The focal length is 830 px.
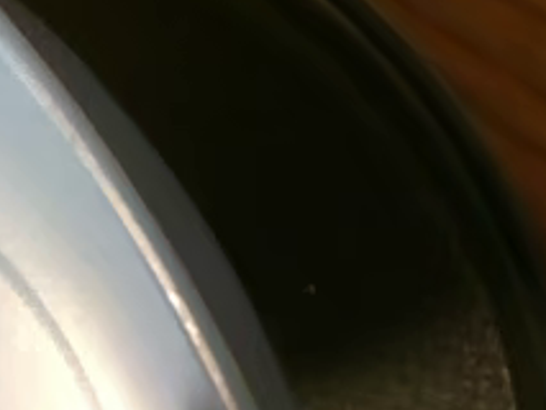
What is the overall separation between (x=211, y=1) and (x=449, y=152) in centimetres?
7.6

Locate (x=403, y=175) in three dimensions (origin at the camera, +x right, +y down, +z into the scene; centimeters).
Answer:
(3.3, -0.7, 21.5)

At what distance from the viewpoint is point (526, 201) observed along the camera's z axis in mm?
213

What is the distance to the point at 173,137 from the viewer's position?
0.230 m

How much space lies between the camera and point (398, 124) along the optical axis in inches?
8.43

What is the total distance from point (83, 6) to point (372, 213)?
0.100 metres

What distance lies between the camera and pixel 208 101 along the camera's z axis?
22.8 cm

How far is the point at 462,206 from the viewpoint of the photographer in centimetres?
20.8

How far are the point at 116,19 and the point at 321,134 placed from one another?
6.7 centimetres

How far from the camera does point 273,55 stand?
22.4 centimetres

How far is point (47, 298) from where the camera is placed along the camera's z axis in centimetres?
10.6

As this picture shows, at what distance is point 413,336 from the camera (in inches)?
8.42

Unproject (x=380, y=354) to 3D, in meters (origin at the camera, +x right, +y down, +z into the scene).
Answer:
(0.028, 0.039, 0.216)

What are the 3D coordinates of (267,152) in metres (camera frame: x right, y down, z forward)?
(-0.002, -0.014, 0.224)

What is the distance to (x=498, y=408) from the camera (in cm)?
20.9
